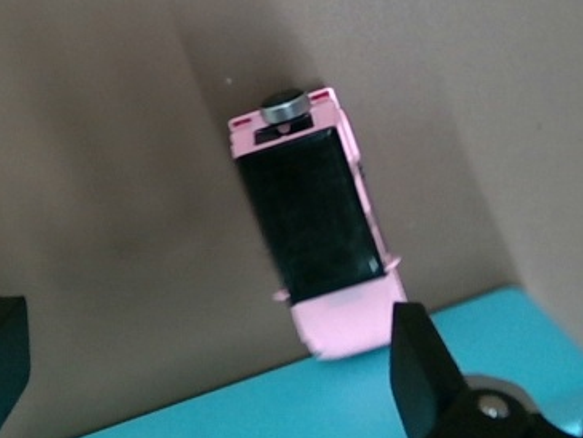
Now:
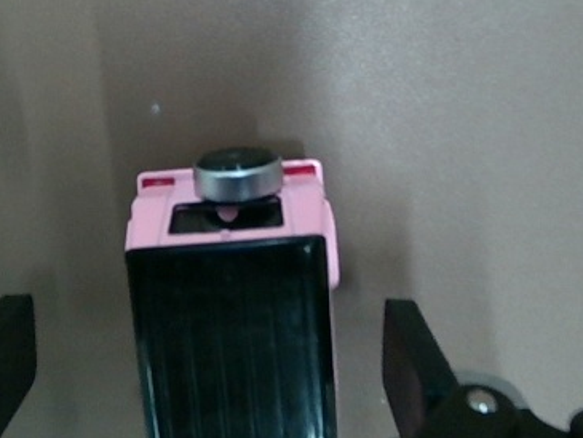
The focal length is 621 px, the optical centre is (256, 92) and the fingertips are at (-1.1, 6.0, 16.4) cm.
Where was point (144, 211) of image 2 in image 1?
[238, 138]
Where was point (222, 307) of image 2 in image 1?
[292, 174]
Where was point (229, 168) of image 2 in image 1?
[278, 104]
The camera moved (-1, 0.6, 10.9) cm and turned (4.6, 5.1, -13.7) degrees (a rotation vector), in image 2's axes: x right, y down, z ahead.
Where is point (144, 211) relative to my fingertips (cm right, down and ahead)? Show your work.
In image 1: (238, 138)
Lens distortion: small
With the camera's turn undone = (238, 138) rotated by (-4.6, -5.1, 13.7) degrees = (166, 176)
Shift in y = 176 - 211 = -35 px
Pixels from centre = 176 - 92 = 84 px
Depth = (focal length * move down - pixels from centre * move ahead) / shift = (621 * 0.6 - 84 * 10.9) / (-35) = (372.6 - 915.6) / (-35) = -543 / (-35) = 15.5 cm
Right of the camera = (x - centre x) * depth / focal length = (144 - 256) * 15.5 / 621 = -2.8 cm
Down from the camera = (y - centre y) * depth / focal length = (211 - 92) * 15.5 / 621 = 3.0 cm
From the fingertips = (right, down, depth) - fingertips = (-2.8, 3.0, 15.5) - (-1.1, 6.0, 16.4) = (-1.7, -3.0, -0.9) cm
If I closed now, would that point be between the fingertips? no
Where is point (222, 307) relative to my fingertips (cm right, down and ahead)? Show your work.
In image 1: (292, 174)
Lens distortion: small
With the camera's turn undone = (292, 174) rotated by (-4.6, -5.1, 13.7) degrees = (211, 225)
Shift in y = 225 - 307 = -82 px
Pixels from centre = 225 - 92 = 133 px
Depth = (focal length * move down - pixels from centre * move ahead) / shift = (621 * 0.6 - 133 * 10.9) / (-82) = (372.6 - 1449.7) / (-82) = -1077.1 / (-82) = 13.1 cm
Right of the camera = (x - centre x) * depth / focal length = (222 - 256) * 13.1 / 621 = -0.7 cm
Down from the camera = (y - centre y) * depth / focal length = (307 - 92) * 13.1 / 621 = 4.5 cm
From the fingertips = (right, down, depth) - fingertips = (-0.7, 4.5, 13.1) - (-1.1, 6.0, 16.4) = (0.4, -1.5, -3.3) cm
If I closed now, would that point be between the fingertips? maybe
